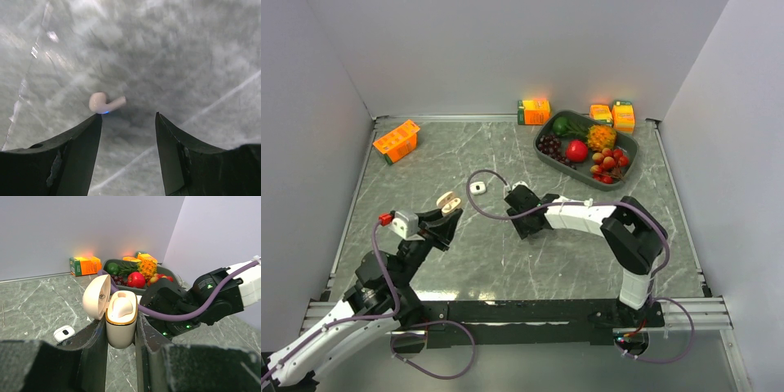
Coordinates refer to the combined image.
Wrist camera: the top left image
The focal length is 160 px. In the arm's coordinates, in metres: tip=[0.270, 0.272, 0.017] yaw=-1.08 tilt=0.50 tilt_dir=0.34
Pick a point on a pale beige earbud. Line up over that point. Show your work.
Pale beige earbud: pixel (104, 103)
Where the gripper would land: (127, 114)
Error right in the picture: about -0.021 m
Error up in the picture: about 0.014 m
Picture right, in the arm's axes = (cos(yaw), sin(yaw)) = (cos(-1.08), sin(-1.08)) = (0.471, -0.882)
Picture up, in the arm's axes = (-sin(yaw), cos(yaw)) = (0.882, 0.471)
Move = error right * picture right + error up * picture up = -0.021 * (0.471, -0.882) + 0.014 * (0.882, 0.471) = (0.002, 0.025) m
Goal = tip + move = (0.270, 0.272) + (0.002, 0.025) = (0.272, 0.297) m
Distance to move = sqrt(0.002^2 + 0.025^2) = 0.025 m
Already lined up (within 0.02 m)? 0.025 >= 0.02, so no
